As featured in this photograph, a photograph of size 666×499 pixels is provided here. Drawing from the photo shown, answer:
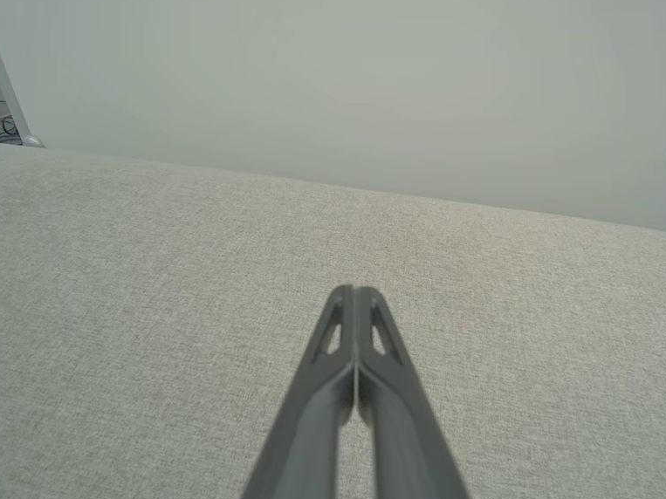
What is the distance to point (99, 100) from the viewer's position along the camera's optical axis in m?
0.716

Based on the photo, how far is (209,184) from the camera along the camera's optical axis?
0.446 meters

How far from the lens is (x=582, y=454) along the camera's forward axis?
8.78 inches

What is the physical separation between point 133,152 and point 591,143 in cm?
72.5

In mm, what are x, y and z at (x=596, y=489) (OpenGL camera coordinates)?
(134, -122, -210)

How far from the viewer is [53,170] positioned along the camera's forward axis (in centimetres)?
44.8

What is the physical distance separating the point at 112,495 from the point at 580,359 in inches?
11.00

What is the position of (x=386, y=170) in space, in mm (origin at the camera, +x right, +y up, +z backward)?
(83, 121, -663)

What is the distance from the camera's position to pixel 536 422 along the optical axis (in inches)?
9.32

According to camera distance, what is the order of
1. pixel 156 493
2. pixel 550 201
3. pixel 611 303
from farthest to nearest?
pixel 550 201 → pixel 611 303 → pixel 156 493

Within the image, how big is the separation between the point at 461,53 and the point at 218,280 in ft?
1.405

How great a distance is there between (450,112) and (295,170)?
0.257m

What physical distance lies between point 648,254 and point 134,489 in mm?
446

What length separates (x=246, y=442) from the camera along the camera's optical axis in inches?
8.70

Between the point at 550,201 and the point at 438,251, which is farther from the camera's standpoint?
the point at 550,201

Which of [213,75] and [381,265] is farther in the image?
[213,75]

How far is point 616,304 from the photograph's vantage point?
32.3 centimetres

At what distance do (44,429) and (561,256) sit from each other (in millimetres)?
394

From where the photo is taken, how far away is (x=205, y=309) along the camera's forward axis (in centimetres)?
29.1

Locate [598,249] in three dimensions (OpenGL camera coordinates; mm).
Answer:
(243, -1, -387)

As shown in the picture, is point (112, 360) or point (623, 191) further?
point (623, 191)

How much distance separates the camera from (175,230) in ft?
1.190

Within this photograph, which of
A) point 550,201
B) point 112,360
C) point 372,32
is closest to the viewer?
point 112,360
